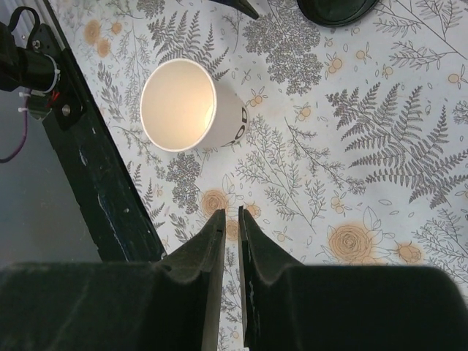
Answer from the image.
**Bucketing x into two bins where bin 0 is the left half, which does the black lid fall in, column 0 or column 1?**
column 1

**If your gaze crosses the photo side to side and lands on the white paper cup earlier than the black lid, which edge is it heading toward, right or left?**
right

**If this photo were flipped vertically, would the white paper cup appear on the left or right side of the gripper?**
left

